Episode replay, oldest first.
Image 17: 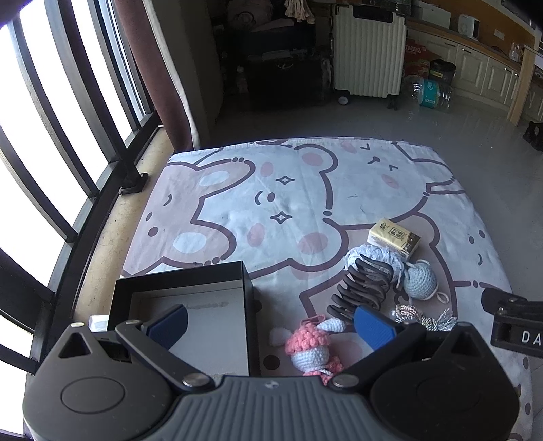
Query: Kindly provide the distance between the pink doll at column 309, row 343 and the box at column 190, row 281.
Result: Roughly 0.190 meters.
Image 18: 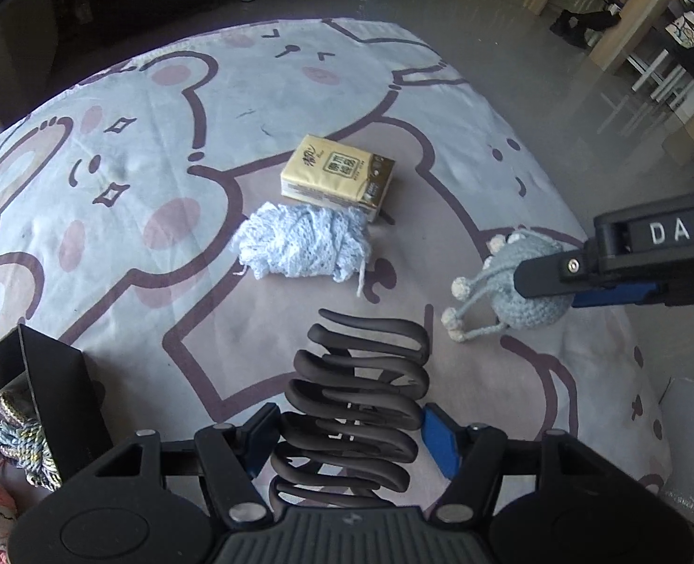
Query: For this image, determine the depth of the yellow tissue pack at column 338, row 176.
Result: The depth is 0.240 meters.
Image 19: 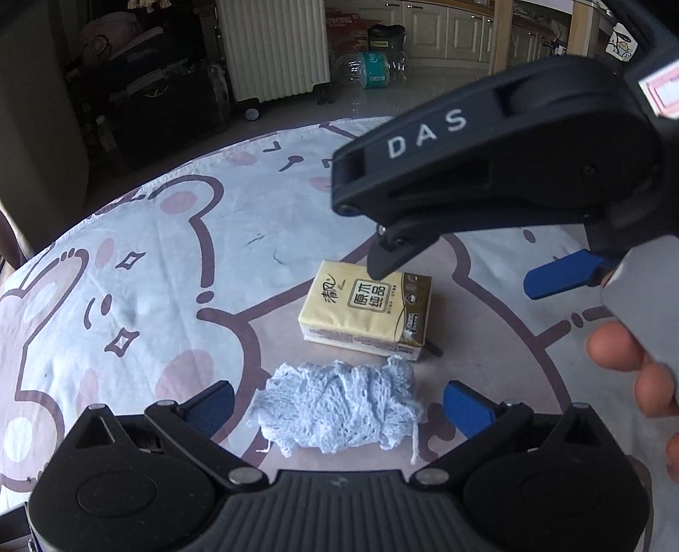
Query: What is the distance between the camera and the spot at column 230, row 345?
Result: Around 0.202 meters.
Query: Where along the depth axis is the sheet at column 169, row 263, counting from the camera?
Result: Roughly 0.255 meters.
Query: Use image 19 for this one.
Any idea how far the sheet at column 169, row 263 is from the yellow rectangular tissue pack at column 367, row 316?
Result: About 0.190 meters apart.
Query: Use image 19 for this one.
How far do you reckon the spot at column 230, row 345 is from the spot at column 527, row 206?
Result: 0.186 meters or so.
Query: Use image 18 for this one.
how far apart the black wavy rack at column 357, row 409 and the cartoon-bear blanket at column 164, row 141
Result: My estimate is 0.285 meters.
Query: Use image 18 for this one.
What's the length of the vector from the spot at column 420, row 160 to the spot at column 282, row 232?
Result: Close to 0.164 meters.
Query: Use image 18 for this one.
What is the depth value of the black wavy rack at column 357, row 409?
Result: It's roughly 0.135 meters from the lens.
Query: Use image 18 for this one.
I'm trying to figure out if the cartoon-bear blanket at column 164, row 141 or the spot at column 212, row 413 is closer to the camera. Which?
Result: The spot at column 212, row 413, I think.
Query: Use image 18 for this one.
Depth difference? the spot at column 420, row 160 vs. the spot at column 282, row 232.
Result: About 0.099 meters.
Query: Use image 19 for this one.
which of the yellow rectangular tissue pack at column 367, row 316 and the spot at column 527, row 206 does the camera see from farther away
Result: The yellow rectangular tissue pack at column 367, row 316, by depth.
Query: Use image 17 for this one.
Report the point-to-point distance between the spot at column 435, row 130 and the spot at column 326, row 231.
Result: Close to 0.901 meters.
